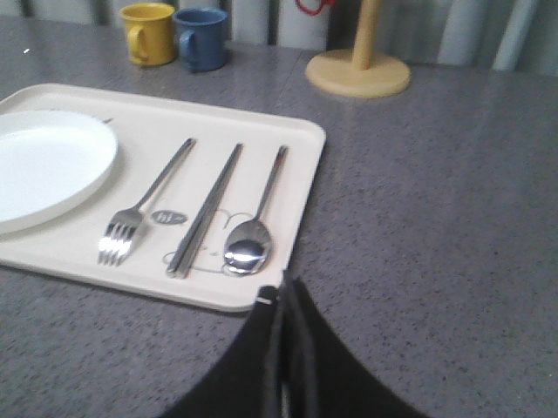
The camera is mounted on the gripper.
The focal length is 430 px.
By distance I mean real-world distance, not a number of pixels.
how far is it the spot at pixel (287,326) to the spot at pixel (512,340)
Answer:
25.9 cm
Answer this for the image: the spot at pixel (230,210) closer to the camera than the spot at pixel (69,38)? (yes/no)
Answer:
yes
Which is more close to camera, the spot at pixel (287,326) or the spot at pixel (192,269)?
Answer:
the spot at pixel (287,326)
